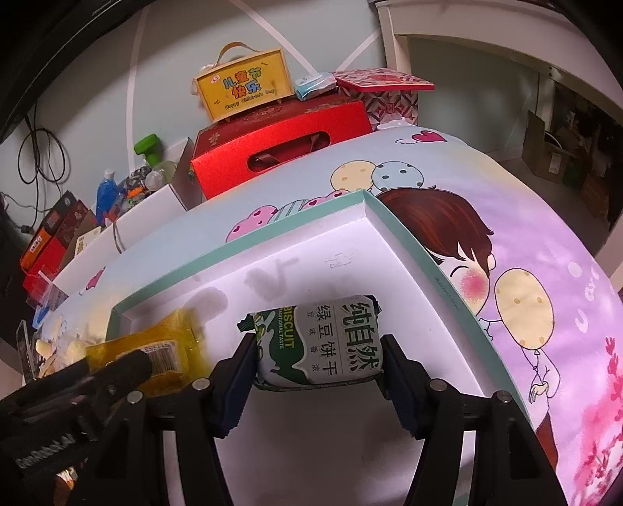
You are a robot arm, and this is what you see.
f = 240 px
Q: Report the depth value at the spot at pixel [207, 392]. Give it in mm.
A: 70 mm from the camera.
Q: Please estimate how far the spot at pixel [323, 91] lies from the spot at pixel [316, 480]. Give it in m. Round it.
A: ~0.61 m
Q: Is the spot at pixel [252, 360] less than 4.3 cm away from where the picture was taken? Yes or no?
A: No
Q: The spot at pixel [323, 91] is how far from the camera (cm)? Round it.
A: 41 cm, roughly.
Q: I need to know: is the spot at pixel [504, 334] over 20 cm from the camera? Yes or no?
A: No
